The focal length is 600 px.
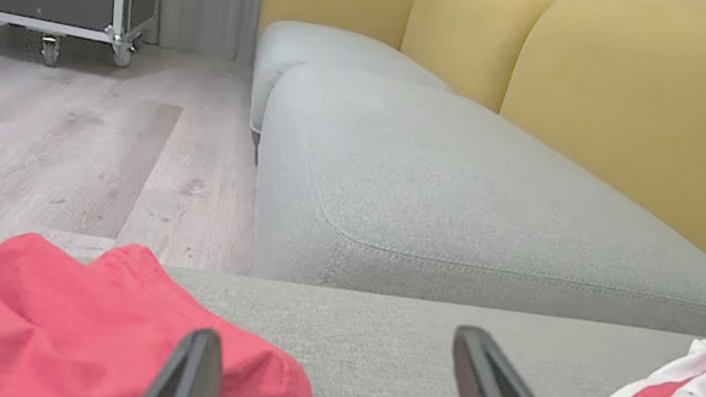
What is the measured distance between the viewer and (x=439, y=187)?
27.36 inches

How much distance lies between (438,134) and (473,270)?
0.407 metres

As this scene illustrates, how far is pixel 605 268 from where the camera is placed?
631 millimetres

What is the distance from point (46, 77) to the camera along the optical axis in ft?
7.238

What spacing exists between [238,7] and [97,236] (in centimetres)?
259.8

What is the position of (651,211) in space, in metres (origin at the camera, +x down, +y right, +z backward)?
(0.023, 0.484, -0.979)

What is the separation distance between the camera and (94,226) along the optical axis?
119.2 centimetres

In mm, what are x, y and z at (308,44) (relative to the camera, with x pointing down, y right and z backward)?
(-469, -139, -1938)

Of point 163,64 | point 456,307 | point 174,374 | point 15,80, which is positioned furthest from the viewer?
point 163,64

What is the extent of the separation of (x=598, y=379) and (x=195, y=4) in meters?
3.484

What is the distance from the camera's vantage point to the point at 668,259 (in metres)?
0.688

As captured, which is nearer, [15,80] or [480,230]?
[480,230]

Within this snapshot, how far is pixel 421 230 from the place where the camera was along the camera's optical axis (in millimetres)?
601

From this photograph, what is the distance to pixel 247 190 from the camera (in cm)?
159.3

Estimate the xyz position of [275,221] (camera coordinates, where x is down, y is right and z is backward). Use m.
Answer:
(0.030, -0.097, -0.750)

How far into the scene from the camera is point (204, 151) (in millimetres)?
1826

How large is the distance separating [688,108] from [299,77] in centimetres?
76.0

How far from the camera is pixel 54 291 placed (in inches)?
10.10

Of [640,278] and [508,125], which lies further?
[508,125]

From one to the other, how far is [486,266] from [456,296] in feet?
0.147

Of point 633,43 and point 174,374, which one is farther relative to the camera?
point 633,43

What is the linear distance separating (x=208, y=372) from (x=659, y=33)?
120.6 cm

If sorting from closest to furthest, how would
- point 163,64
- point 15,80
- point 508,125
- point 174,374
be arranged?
point 174,374 < point 508,125 < point 15,80 < point 163,64
